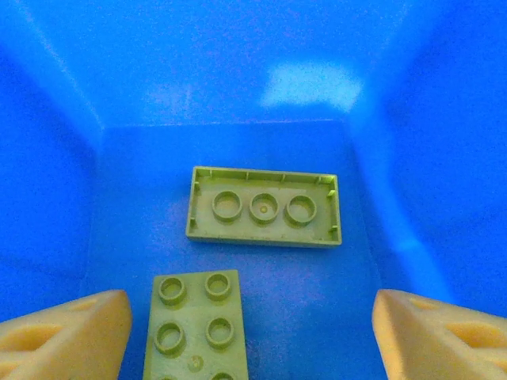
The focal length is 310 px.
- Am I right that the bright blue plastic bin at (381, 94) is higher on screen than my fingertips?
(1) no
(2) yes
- 2
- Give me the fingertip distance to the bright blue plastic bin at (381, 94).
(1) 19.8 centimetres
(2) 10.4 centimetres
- 2
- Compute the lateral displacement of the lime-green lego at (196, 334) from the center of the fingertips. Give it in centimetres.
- 1.9 centimetres to the left
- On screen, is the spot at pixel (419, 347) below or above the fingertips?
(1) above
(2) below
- 2
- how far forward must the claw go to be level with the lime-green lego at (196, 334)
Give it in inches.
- 0.2 inches
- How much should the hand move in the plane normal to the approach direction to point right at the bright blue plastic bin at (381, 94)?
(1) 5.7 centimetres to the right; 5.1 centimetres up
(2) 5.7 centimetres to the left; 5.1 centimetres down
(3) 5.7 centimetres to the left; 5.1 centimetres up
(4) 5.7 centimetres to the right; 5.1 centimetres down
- 1
